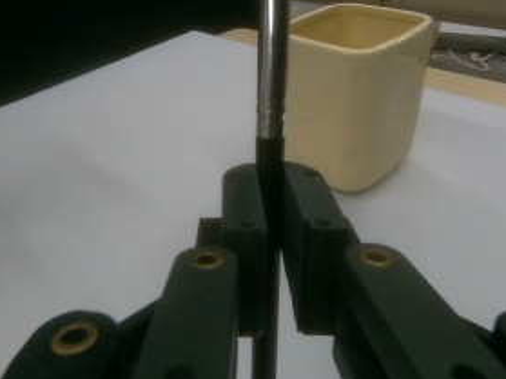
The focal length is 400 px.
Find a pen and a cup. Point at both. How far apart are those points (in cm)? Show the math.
Pen: at (271, 62), depth: about 7.8 cm
Cup: at (363, 89), depth: about 23.3 cm
Difference across the image: about 7.4 cm
Depth difference = 23.3 - 7.8 = 15.5 cm
Total distance = sqrt(difference across the image^2 + depth difference^2) = sqrt(7.4^2 + 15.5^2) = 17.2 cm
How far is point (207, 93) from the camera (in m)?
0.447
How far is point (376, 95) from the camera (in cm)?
23.7
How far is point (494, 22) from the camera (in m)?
1.333
